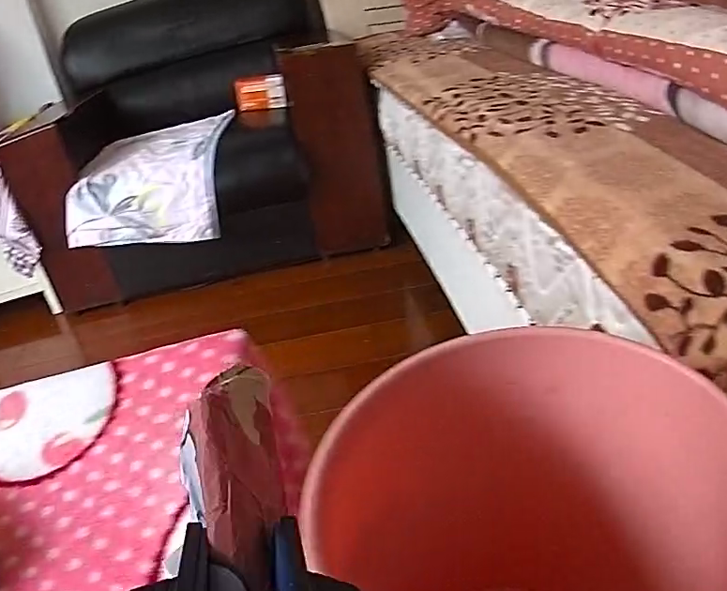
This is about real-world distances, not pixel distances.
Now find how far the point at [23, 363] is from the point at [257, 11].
128 centimetres
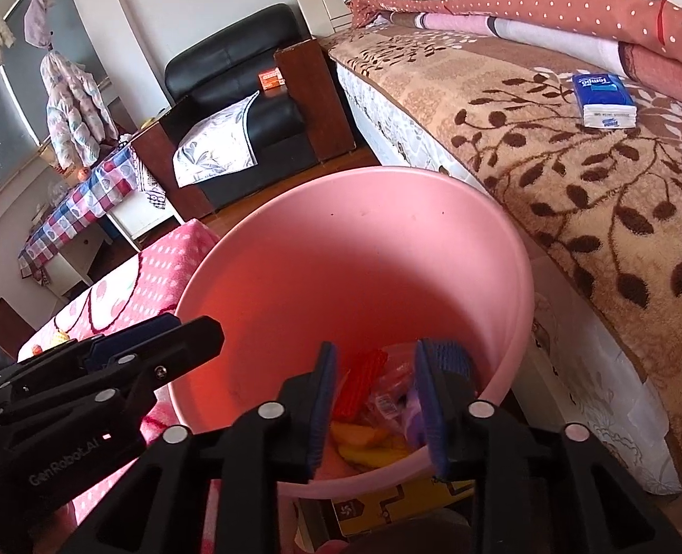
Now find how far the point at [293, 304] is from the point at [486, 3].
64 centimetres
